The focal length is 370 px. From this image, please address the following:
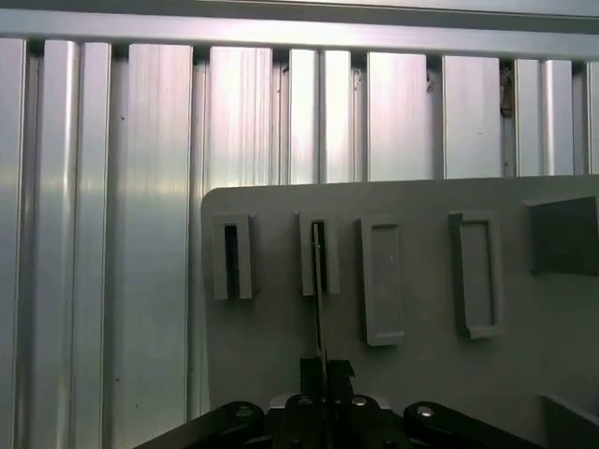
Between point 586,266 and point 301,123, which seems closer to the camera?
point 586,266

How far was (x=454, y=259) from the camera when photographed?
0.177m

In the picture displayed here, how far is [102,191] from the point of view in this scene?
17.9cm

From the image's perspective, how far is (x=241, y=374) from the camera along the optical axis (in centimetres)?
17.2

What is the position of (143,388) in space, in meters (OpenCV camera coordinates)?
(-0.074, 0.076, 0.175)

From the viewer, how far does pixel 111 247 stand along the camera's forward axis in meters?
0.178

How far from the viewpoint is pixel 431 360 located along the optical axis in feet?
0.579

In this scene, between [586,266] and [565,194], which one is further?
[565,194]

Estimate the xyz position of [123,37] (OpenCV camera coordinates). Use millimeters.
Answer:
(-86, -95, 181)

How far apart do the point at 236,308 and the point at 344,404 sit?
0.073 metres

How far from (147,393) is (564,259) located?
20.1cm

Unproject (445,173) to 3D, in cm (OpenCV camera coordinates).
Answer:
(7.5, -2.9, 18.9)

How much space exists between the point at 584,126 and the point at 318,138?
0.144 meters

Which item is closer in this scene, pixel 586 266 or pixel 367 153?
pixel 586 266

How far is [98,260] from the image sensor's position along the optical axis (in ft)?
0.582

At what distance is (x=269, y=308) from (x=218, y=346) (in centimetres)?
2.9

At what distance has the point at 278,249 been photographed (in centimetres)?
17.3

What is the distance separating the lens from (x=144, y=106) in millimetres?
182

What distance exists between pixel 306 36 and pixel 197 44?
5.5 centimetres

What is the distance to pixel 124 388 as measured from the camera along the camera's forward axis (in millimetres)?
175

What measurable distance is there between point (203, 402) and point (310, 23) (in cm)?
19.5
